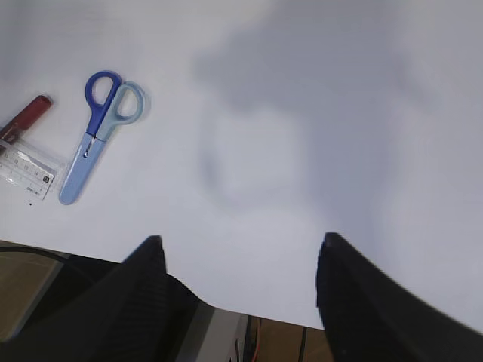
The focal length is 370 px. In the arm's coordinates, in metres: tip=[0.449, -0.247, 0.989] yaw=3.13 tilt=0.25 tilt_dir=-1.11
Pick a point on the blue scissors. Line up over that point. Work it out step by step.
Blue scissors: pixel (94, 136)
Where the gripper would land: (261, 149)
Gap right in the image ≈ -0.142 m
Gap up in the image ≈ 0.011 m
Image right, in the arm's axes = (cos(yaw), sin(yaw)) = (cos(3.13), sin(3.13)) = (-1.000, 0.012)
Image up, in the arm's axes = (-sin(yaw), cos(yaw)) = (-0.012, -1.000)
Move = gap right * image right + gap up * image up = -0.142 * (-1.000, 0.012) + 0.011 * (-0.012, -1.000) = (0.142, -0.013) m
Goal = tip + move = (0.449, -0.247) + (0.142, -0.013) = (0.591, -0.260) m
Length of the move = sqrt(0.142^2 + (-0.013)^2) = 0.143 m
Already lined up (within 0.02 m)? 0.143 >= 0.02, so no
